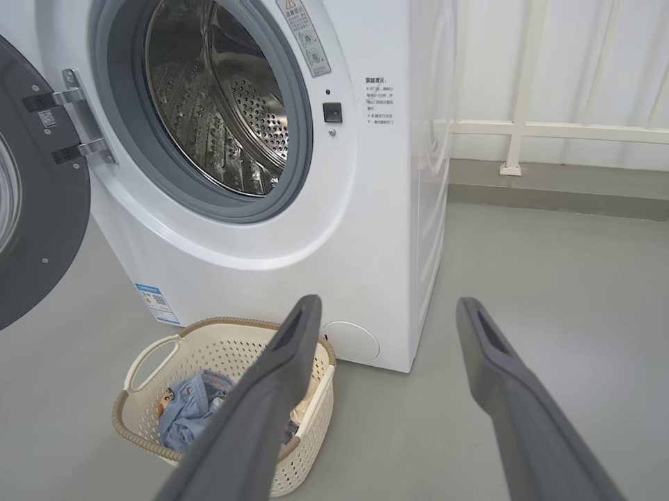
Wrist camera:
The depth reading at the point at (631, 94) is 81.5 cm.
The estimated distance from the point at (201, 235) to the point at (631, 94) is 110.0 cm.
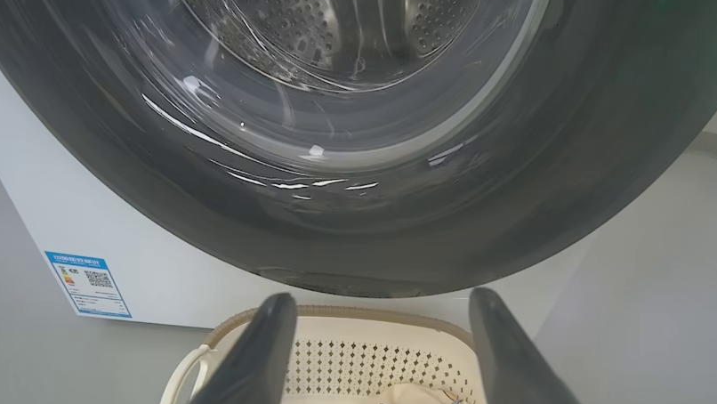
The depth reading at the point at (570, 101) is 28.3 cm.
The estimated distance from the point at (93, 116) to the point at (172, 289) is 22.1 cm.
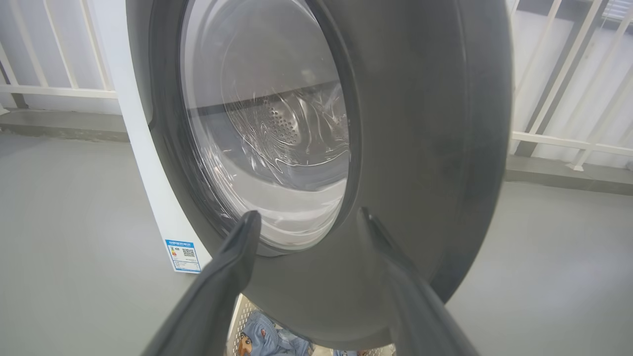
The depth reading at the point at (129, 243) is 66.6 cm.
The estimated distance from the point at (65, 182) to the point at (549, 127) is 209.7 cm.
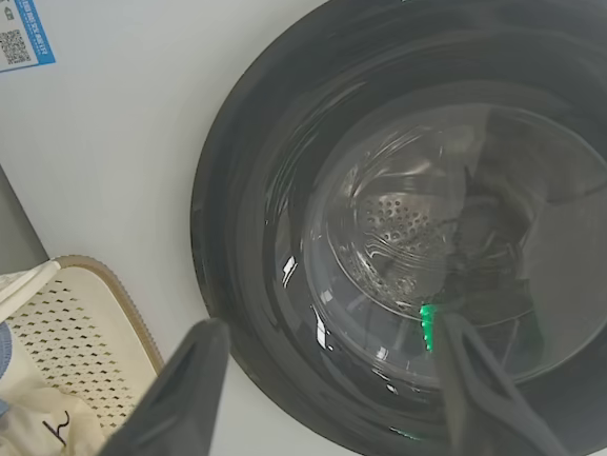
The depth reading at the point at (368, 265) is 52.8 cm.
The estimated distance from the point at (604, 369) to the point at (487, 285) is 12.5 cm.
